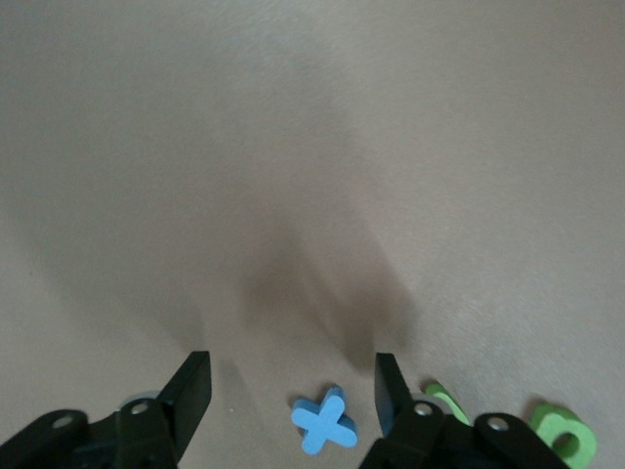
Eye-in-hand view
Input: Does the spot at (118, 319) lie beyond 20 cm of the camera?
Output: No.
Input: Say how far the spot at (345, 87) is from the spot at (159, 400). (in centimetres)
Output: 13.0 cm or so.
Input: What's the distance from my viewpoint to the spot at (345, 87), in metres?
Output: 0.150 m or so.
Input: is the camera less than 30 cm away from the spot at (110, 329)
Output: Yes.
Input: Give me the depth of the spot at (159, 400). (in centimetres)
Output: It's roughly 11.7 cm from the lens.
